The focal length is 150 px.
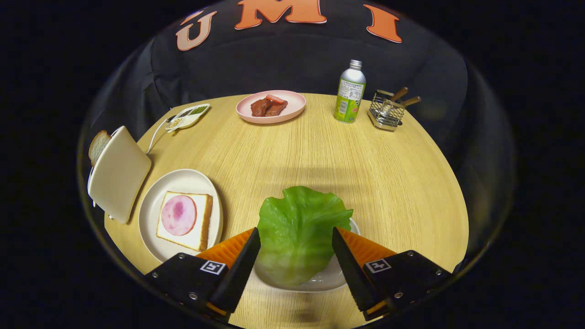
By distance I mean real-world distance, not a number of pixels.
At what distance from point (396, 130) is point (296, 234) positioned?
40.1cm

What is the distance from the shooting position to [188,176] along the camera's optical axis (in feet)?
0.769

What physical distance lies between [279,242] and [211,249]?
7.8 cm

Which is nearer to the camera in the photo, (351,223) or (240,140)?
(351,223)

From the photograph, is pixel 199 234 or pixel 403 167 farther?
pixel 403 167

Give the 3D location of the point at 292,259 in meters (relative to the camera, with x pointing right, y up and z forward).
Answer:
(-0.005, -0.108, 0.133)

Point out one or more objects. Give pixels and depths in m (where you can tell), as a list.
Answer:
- toaster [119, 173]
- leafy greens [297, 228]: 0.150 m
- small tray [329, 278]: 0.138 m
- bread slice [98, 145]
- plate [151, 228]

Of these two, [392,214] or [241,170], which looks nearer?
[392,214]

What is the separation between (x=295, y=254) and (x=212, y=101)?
69.4cm

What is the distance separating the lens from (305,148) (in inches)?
11.79

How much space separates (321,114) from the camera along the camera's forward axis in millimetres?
382

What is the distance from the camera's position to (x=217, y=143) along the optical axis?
12.67 inches

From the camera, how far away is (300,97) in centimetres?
40.8

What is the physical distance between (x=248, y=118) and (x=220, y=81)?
0.491 m

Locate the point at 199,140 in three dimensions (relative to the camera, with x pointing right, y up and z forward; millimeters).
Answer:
(-263, 94, 336)

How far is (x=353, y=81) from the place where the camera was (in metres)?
0.250

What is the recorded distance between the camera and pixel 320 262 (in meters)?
0.132

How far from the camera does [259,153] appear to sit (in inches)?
11.63
